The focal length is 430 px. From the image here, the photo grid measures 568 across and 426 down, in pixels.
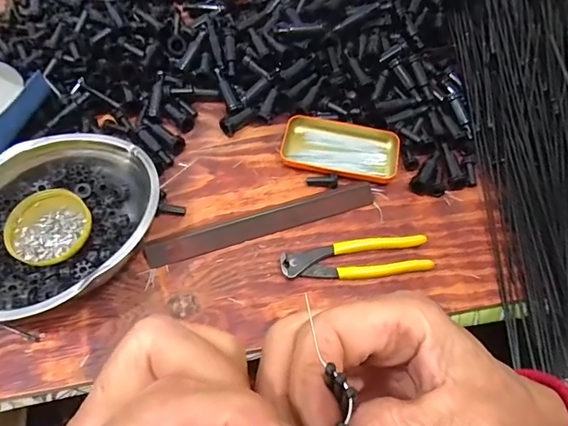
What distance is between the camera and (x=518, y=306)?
0.46m

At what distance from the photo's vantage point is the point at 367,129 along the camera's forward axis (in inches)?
22.15

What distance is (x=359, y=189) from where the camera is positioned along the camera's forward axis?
505 millimetres

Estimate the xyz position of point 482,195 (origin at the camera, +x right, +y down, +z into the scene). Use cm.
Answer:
(24.5, -2.2, 52.9)

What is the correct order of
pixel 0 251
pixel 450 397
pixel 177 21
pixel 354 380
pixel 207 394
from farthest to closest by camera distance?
pixel 177 21 > pixel 0 251 > pixel 354 380 > pixel 450 397 > pixel 207 394

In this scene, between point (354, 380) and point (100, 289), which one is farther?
point (100, 289)

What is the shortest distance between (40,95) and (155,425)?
512 millimetres

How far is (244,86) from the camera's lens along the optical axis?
0.59 metres

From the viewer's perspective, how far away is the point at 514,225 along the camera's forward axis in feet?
1.64

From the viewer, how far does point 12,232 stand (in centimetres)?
45.4

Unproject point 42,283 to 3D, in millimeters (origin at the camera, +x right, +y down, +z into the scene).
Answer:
(-246, 72, 437)

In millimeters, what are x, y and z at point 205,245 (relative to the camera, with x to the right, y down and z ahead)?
(-88, 36, 480)

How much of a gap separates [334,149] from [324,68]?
115 mm

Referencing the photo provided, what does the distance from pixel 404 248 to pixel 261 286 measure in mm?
168

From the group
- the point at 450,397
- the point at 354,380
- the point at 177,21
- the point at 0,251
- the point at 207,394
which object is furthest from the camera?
the point at 177,21

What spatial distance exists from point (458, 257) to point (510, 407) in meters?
0.35

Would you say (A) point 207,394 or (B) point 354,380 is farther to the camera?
(B) point 354,380

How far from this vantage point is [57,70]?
56.7 centimetres

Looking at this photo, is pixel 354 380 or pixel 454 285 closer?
pixel 354 380

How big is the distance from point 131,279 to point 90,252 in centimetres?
5.2

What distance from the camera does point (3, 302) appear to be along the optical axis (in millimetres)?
406

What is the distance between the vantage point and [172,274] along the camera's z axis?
1.528ft

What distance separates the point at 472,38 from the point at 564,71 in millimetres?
135
